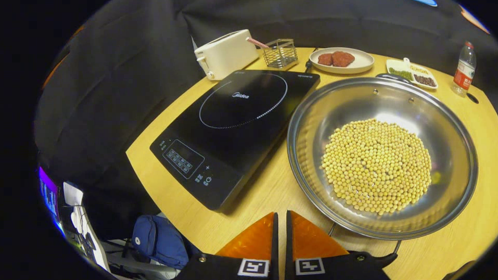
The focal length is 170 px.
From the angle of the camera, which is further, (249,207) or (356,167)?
(249,207)

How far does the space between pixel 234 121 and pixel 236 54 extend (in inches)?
15.21

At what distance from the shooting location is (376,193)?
0.16m

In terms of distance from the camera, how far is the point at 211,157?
0.25 meters

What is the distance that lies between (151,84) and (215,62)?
0.70 metres

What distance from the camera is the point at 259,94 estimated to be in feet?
1.08

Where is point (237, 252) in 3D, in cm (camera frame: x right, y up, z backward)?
(-1.0, -7.5, -7.8)

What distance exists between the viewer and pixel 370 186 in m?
0.17

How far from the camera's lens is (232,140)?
261 millimetres

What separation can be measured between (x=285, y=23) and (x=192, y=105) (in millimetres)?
589

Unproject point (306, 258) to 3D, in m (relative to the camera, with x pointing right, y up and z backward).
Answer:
(0.028, -0.074, -0.065)

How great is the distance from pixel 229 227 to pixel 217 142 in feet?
0.50

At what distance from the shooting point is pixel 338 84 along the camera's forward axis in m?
0.23

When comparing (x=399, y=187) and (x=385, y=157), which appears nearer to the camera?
(x=399, y=187)

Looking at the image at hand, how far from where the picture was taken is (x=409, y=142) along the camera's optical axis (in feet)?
0.57

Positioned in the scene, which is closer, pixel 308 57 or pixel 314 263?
pixel 314 263

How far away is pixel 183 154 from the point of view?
0.896 ft
